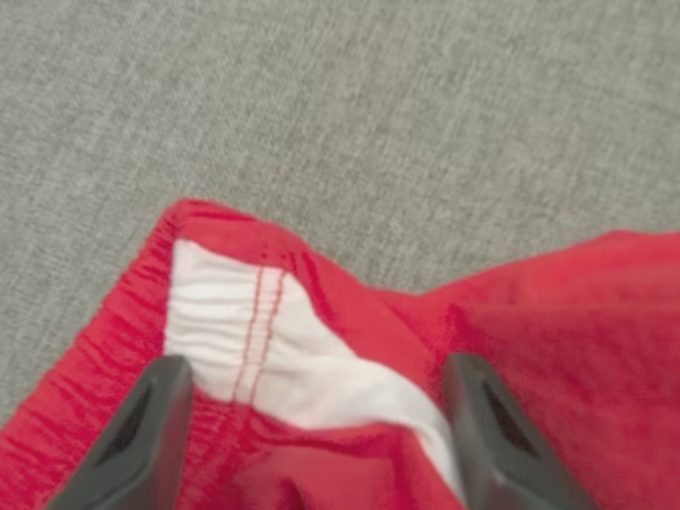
If you stretched a string from the spot at pixel (313, 360) straight to the spot at pixel (159, 249), how long would it be? Approx. 1.5 inches.
Which one's nearer, the spot at pixel (78, 119) or the spot at pixel (329, 308)? The spot at pixel (329, 308).
Judge whether the spot at pixel (313, 360) lies more than 2 inches away from the camera. Reply YES or NO. YES.
